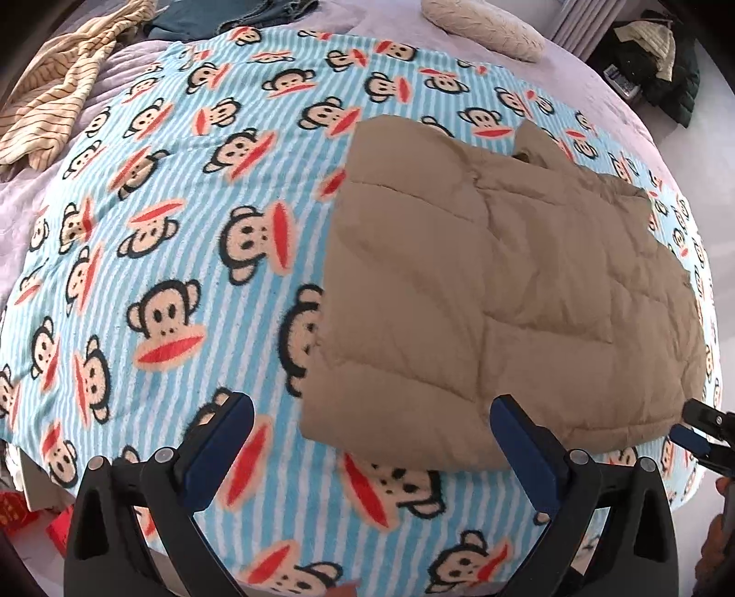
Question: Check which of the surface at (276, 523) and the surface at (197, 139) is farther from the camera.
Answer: The surface at (197, 139)

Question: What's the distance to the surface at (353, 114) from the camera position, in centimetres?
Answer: 28.8 centimeters

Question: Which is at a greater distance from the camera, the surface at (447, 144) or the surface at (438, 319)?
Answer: The surface at (447, 144)

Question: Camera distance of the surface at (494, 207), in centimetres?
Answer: 19.7 centimeters

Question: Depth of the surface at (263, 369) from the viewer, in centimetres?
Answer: 19.5 centimeters

